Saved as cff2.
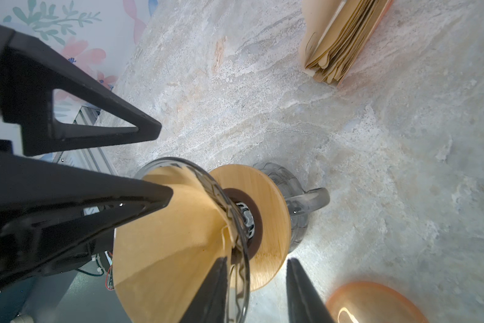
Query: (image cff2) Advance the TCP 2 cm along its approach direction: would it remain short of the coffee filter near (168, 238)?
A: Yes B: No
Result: A
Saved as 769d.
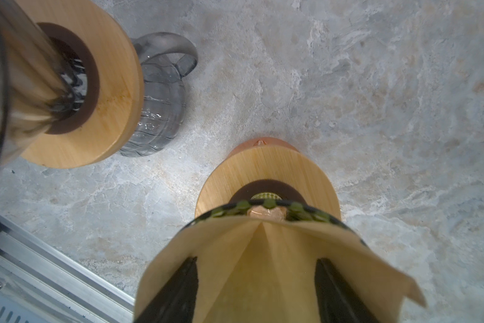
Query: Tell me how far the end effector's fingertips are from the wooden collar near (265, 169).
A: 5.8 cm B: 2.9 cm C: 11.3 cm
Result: A
